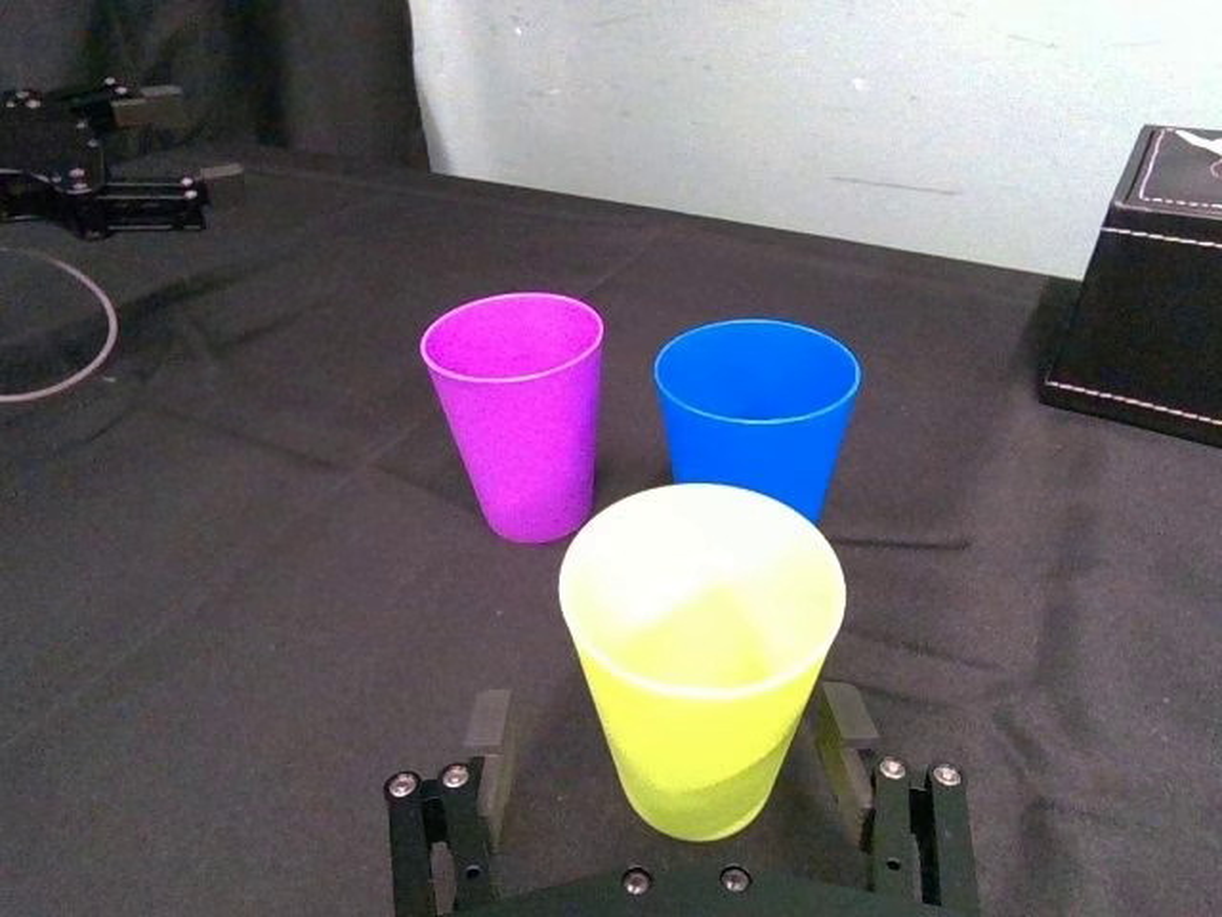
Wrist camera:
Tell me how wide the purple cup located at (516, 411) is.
5.4cm
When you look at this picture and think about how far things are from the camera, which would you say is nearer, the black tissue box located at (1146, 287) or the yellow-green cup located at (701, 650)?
The yellow-green cup
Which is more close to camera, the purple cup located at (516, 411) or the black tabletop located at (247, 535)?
The purple cup
